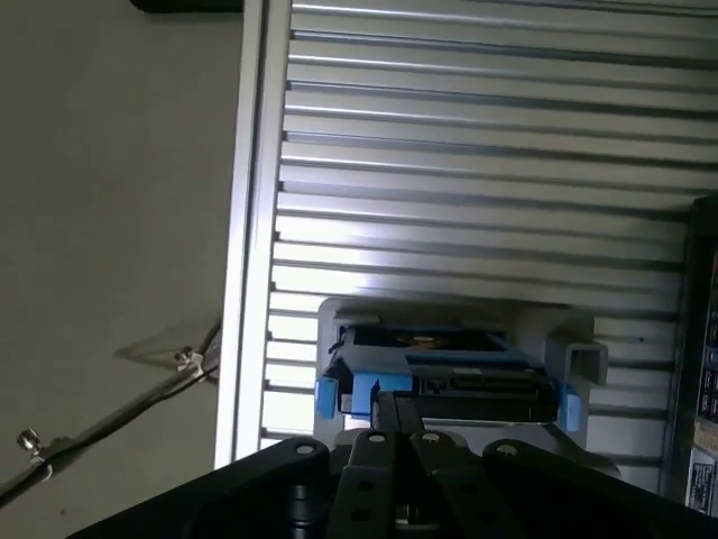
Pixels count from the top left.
Looking through the camera, the floor near (113,225) is about one hundred eighteen centimetres away.
Looking through the camera, the spot at (606,130) is about thirty-four centimetres away.
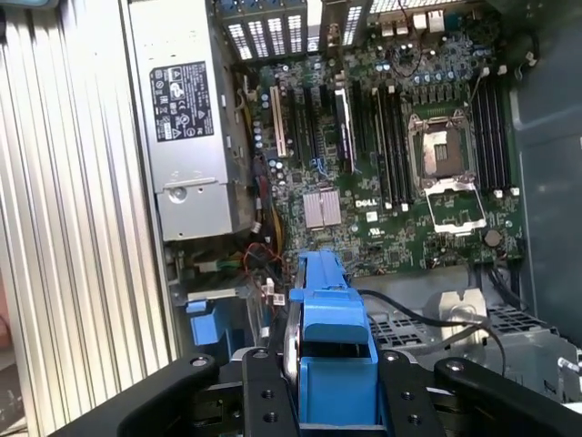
Looking through the camera, the motherboard near (391,154) is about forty-five centimetres away.
Looking through the camera, the blue bracket near (335,346) is about eleven centimetres away.
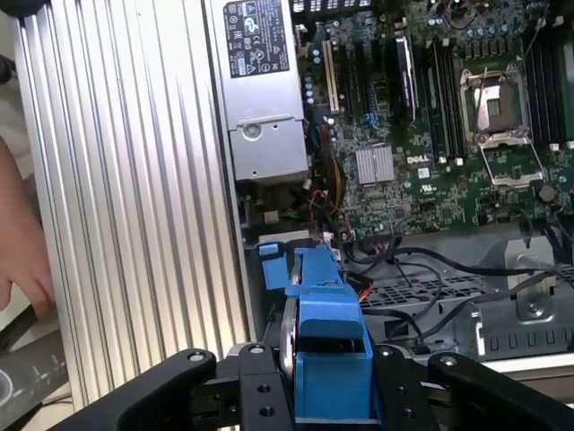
Looking through the camera, the motherboard near (430,136) is about forty-five centimetres away.
Looking through the camera, the spot at (65,284) is about fifty-two centimetres away.
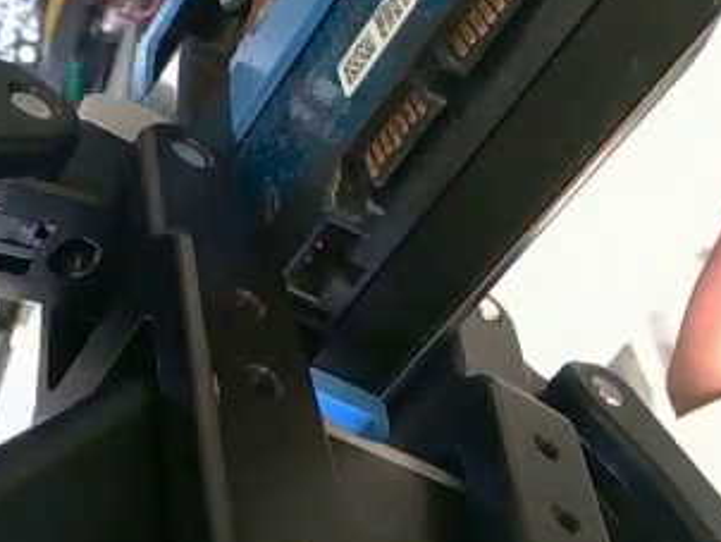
Looking through the camera, the spot at (101,154) is about eleven centimetres away.
Looking through the camera, the spot at (399,533) is about nine centimetres away.
